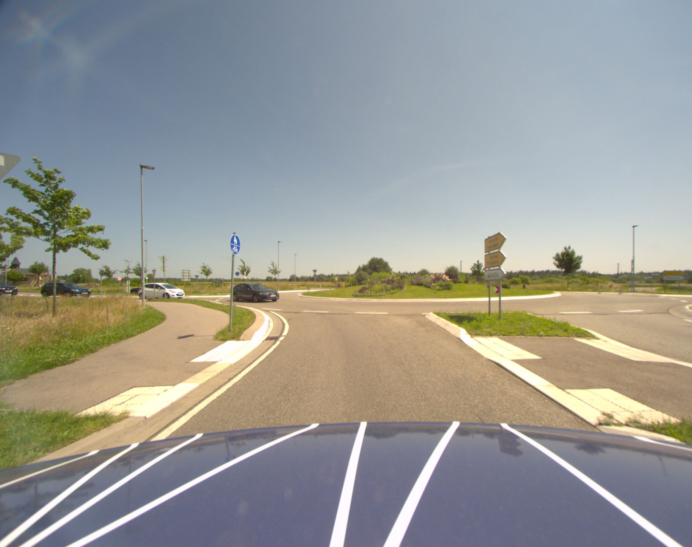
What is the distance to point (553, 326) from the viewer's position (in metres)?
7.59

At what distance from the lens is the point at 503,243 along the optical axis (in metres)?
7.71

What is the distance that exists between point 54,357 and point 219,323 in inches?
204

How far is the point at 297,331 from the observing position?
908 cm

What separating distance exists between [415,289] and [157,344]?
19.1m

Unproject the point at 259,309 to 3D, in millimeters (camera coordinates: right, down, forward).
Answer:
(-4965, 2123, 16305)

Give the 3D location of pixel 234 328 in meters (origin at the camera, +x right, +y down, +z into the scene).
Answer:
(-3.68, 1.87, 9.35)

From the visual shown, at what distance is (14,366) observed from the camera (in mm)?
5677

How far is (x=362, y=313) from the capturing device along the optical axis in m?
13.0

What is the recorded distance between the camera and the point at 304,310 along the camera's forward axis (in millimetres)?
15309

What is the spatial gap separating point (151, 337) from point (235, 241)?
4.09 meters

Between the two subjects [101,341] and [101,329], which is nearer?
[101,341]

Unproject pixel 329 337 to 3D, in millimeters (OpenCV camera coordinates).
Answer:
(-455, 1874, 7956)

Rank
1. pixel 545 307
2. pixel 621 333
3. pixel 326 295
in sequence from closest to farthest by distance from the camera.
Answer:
pixel 621 333, pixel 545 307, pixel 326 295

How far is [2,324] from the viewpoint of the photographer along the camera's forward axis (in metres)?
8.68

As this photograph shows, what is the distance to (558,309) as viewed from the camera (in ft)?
42.5

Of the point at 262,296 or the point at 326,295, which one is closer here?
the point at 262,296

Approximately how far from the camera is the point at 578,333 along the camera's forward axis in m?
6.51

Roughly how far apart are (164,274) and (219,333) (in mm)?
19424

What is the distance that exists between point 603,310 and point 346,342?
537 inches

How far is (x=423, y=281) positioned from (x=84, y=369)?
75.6 feet

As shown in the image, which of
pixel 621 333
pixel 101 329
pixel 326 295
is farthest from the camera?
pixel 326 295

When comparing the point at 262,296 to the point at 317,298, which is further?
the point at 317,298
